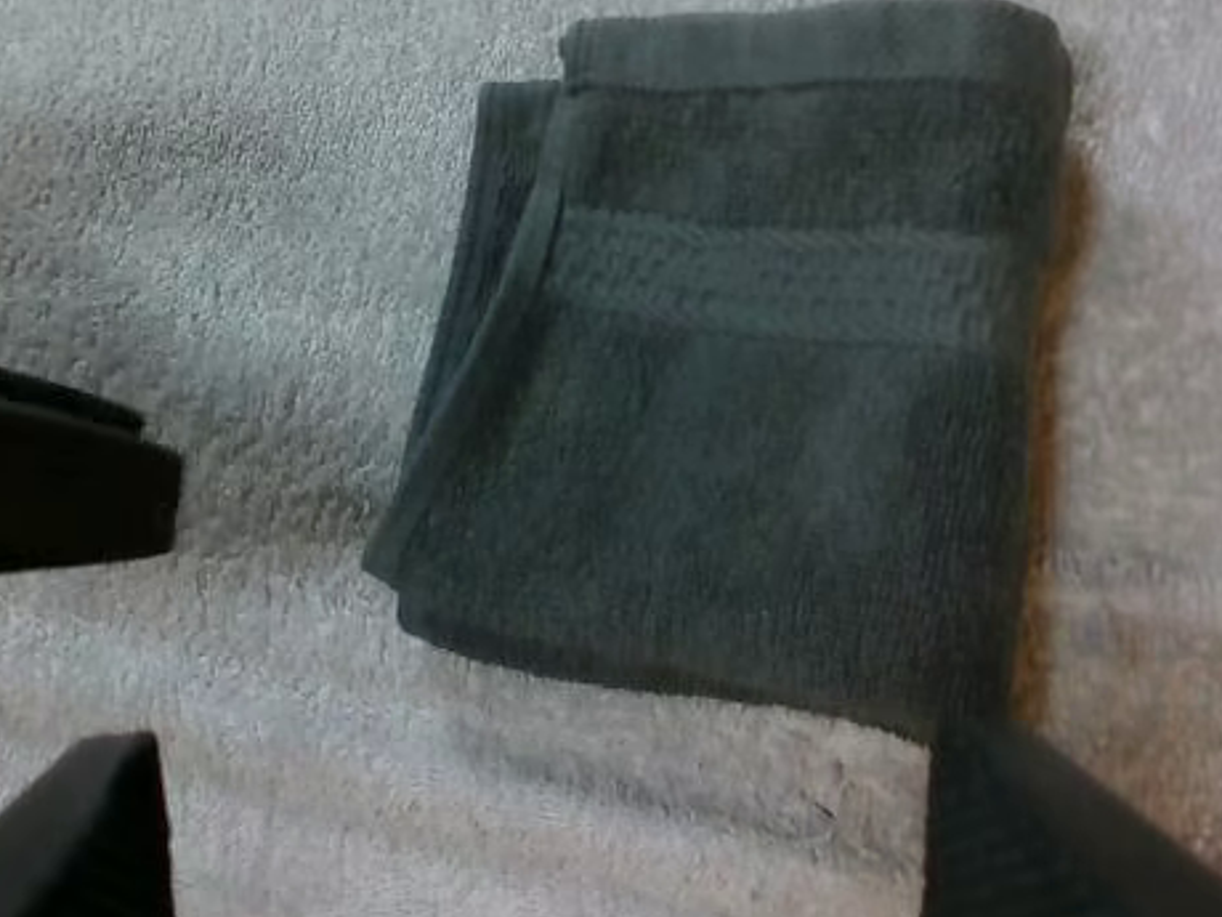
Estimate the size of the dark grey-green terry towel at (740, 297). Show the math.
Real size ≈ 15.5 cm
Edges: (675, 690), (788, 13)
Apparent size = √((788 - 675)² + (690 - 13)²) = 686 px
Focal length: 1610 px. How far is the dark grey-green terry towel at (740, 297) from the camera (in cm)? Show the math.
Depth = focal length × real size / apparent size = 1610 × 15.5 / 686 = 36.4 cm
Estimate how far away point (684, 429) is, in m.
0.36
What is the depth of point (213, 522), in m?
0.43
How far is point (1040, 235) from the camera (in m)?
0.34
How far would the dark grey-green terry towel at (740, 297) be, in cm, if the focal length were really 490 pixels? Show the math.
Depth = focal length × real size / apparent size = 490 × 15.5 / 686 = 11.1 cm
